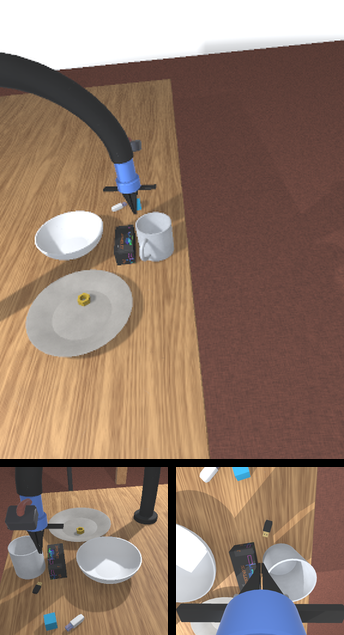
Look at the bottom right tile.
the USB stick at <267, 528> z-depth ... 0.215 m
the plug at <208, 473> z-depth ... 0.176 m
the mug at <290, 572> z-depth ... 0.256 m
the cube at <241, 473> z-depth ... 0.167 m
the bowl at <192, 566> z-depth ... 0.250 m
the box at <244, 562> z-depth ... 0.200 m
